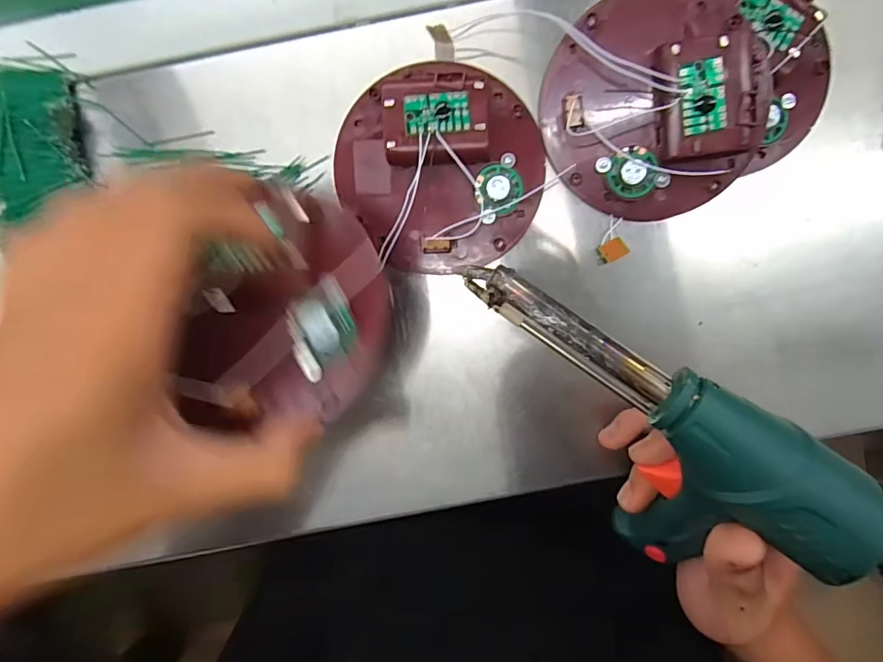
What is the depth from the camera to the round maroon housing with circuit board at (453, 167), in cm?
27.5
